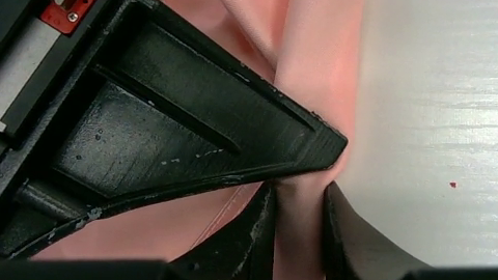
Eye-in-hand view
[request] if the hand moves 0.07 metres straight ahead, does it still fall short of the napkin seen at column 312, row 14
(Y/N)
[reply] N
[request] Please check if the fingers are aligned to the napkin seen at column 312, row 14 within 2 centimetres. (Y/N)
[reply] N
